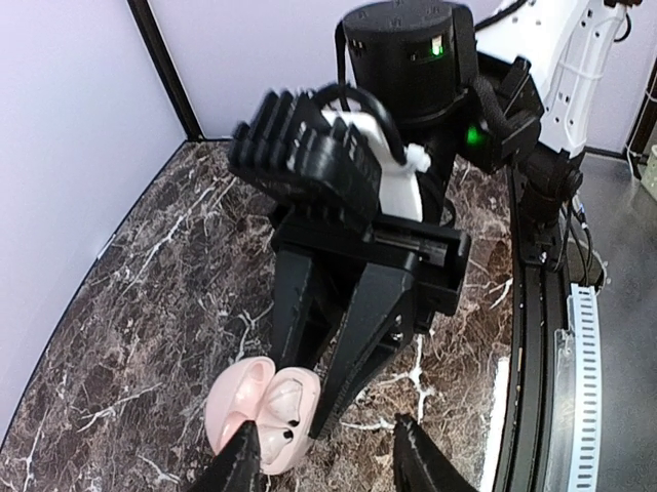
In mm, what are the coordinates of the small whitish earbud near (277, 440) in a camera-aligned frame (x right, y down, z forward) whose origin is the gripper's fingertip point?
[-19, 22, 31]

